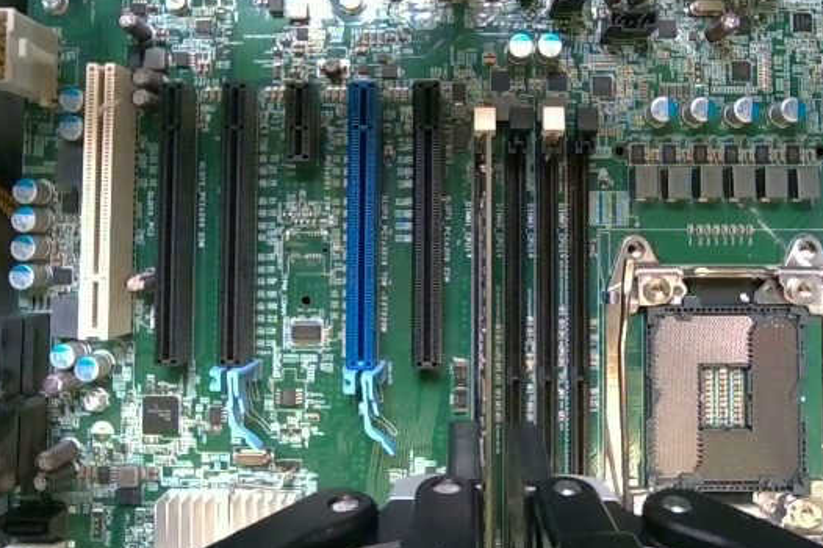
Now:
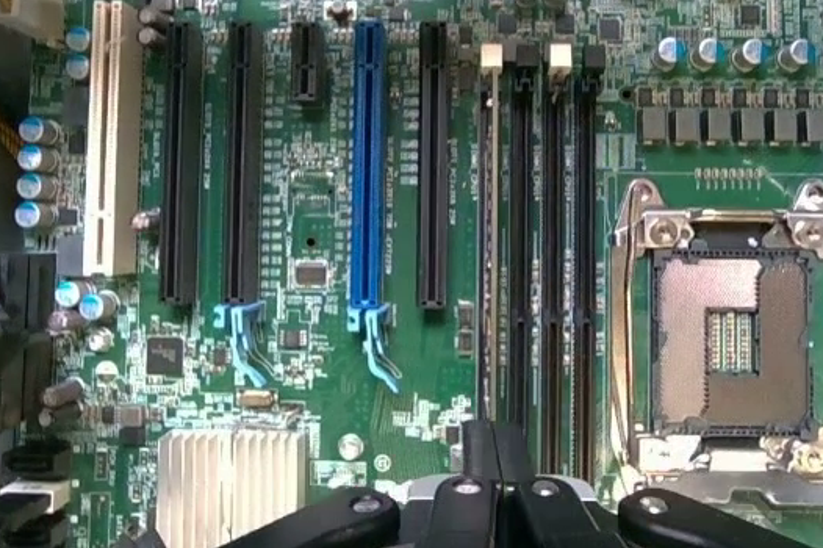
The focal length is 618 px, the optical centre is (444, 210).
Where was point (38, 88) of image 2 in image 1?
[31, 146]
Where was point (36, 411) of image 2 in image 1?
[31, 475]
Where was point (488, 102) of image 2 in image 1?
[482, 166]
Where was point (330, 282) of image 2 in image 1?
[326, 340]
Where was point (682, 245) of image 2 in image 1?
[676, 301]
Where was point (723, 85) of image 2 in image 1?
[715, 141]
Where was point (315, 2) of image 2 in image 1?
[308, 60]
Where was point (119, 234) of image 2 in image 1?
[114, 295]
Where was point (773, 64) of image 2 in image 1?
[764, 121]
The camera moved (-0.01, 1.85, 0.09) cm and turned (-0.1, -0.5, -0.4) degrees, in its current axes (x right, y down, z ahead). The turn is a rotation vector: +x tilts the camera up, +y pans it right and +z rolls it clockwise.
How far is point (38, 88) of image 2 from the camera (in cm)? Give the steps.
Match in image 1: (31, 146)
Lens distortion: small
Corrected for the turn = (31, 146) rotated by (0.1, 0.5, 0.4) degrees = (39, 142)
Disparity in y = 142 - 88 = 54 px
Pixels from centre = 142 - 210 = -68 px
Depth = (focal length * move down - pixels from centre * move ahead) / disparity = (618 * 1.85 - (-68) * 0.09) / 54 = (1143.3 - (-6.12)) / 54 = 1149.42 / 54 = 21.3 cm
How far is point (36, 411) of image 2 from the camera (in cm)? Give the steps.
Match in image 1: (31, 475)
Lens distortion: small
Corrected for the turn = (31, 475) rotated by (0.1, 0.5, 0.4) degrees = (37, 469)
Disparity in y = 469 - 411 = 58 px
Pixels from centre = 469 - 210 = 259 px
Depth = (focal length * move down - pixels from centre * move ahead) / disparity = (618 * 1.85 - 259 * 0.09) / 58 = (1143.3 - 23.31) / 58 = 1119.99 / 58 = 19.3 cm
